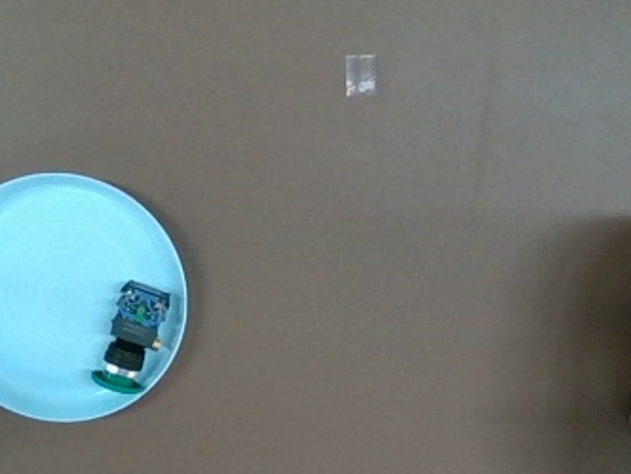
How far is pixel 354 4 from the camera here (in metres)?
0.55

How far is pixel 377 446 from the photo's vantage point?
0.58 meters

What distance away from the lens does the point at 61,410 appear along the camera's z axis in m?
0.54

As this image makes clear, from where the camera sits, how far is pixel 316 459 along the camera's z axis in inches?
22.63

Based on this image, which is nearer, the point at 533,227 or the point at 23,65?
the point at 23,65

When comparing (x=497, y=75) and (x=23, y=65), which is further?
(x=497, y=75)

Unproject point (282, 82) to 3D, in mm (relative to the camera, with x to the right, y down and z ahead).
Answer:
(-25, -111, 547)

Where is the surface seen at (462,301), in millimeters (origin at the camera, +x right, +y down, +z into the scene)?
(113, 51, 577)

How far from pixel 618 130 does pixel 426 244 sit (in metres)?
0.17

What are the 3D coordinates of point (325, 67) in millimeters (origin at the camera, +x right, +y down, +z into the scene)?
(7, -122, 550)

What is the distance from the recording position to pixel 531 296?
0.58m

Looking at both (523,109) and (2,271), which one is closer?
(2,271)

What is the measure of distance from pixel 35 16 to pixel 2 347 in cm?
24.3

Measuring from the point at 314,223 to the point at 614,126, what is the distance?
238 mm

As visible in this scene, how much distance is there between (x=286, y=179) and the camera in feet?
1.82

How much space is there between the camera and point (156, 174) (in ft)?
1.78

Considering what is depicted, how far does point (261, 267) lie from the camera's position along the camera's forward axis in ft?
1.83

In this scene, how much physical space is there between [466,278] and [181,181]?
0.752ft

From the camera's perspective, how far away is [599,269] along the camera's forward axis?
58.6 cm

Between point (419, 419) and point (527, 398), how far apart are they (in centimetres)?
8.9

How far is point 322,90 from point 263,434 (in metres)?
0.27
